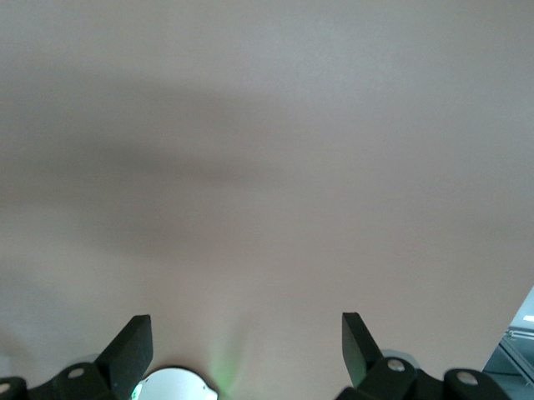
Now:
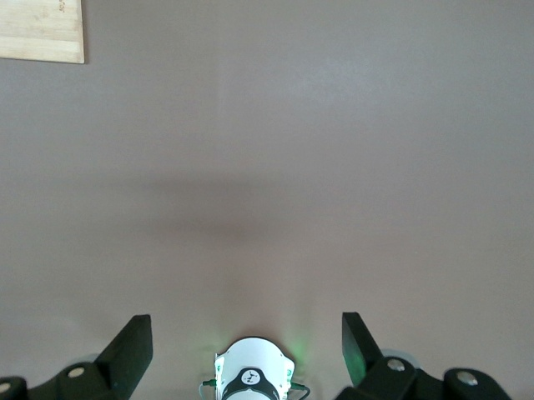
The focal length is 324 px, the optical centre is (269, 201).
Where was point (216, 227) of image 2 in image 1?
[142, 254]
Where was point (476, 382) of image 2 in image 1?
on the gripper
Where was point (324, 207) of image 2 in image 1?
[269, 247]
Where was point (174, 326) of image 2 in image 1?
[88, 348]
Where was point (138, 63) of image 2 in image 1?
[50, 46]
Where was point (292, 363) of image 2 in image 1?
[215, 395]
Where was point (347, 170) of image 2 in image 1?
[299, 212]
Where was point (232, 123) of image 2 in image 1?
[170, 142]
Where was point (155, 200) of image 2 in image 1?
[69, 216]
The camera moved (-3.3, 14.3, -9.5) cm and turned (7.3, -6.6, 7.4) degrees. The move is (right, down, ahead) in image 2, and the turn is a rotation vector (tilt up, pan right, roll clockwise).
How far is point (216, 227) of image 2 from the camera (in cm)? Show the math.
In image 1: (142, 254)
Lens distortion: small
With the camera's turn undone = (142, 254) rotated by (-7.3, 6.6, -7.4) degrees = (190, 308)
Disparity in y = 308 - 227 = 81 px
Pixels from centre = 308 - 201 = 107 px
Depth = (focal length * move down - pixels from centre * move ahead) / disparity = (324 * 14.3 - 107 * (-9.5)) / 81 = (4633.2 - (-1016.5)) / 81 = 5649.7 / 81 = 69.7 cm
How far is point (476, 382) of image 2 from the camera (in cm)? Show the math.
In image 1: it moves with the camera, so can't triangulate
Estimated depth ~ 9.2 cm
